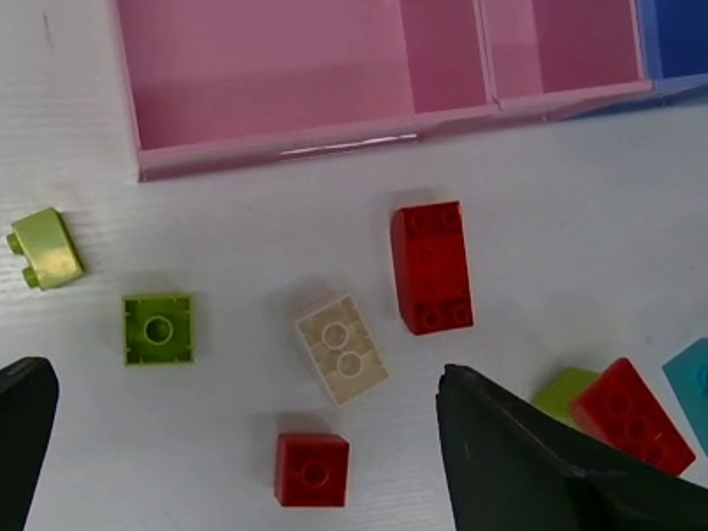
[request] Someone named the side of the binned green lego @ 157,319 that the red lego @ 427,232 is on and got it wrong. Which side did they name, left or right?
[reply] left
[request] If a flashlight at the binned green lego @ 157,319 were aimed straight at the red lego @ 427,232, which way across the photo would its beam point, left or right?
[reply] right
